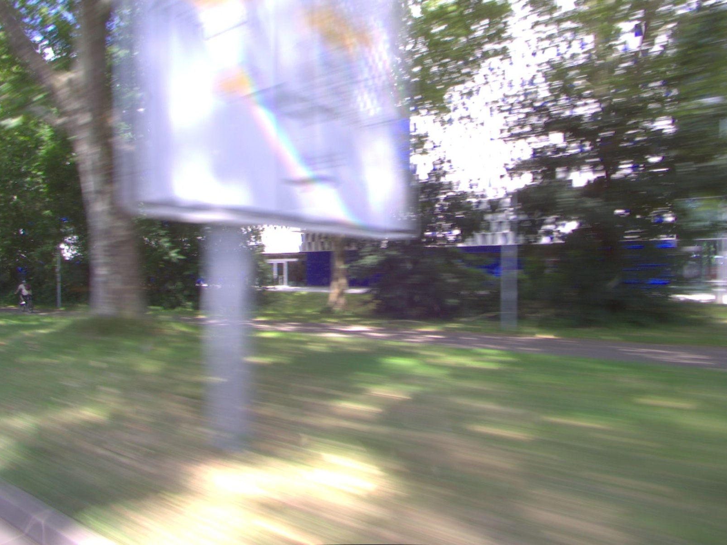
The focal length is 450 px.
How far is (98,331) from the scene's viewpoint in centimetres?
866

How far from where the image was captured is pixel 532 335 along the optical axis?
40.9 ft

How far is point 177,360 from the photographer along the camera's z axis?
6.46 metres

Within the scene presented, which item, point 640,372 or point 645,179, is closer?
point 640,372

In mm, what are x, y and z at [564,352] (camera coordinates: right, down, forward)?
(4164, 1600, 9158)

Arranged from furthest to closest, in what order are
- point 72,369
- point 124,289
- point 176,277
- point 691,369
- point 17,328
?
point 176,277 → point 17,328 → point 124,289 → point 691,369 → point 72,369

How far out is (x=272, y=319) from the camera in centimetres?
1705

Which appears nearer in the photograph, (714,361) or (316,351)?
(316,351)

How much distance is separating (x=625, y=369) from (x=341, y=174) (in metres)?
5.15

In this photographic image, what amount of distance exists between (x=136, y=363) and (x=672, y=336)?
12.7m

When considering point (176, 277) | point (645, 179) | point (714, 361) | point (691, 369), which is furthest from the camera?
point (176, 277)

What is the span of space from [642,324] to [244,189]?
15.1 meters

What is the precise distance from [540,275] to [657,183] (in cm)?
535

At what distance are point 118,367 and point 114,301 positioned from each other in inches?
144

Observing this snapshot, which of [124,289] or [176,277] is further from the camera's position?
[176,277]

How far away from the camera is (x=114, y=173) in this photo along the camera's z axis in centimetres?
907

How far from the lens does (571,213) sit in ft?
42.0

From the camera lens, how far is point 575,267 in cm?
1566

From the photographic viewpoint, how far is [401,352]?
7.79 metres

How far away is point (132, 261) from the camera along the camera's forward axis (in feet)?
30.8

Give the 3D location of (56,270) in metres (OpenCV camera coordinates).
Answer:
(-22.11, -0.09, 32.53)

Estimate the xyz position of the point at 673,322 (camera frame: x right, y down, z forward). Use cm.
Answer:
(981, 153, 1394)

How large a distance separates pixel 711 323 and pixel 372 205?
580 inches
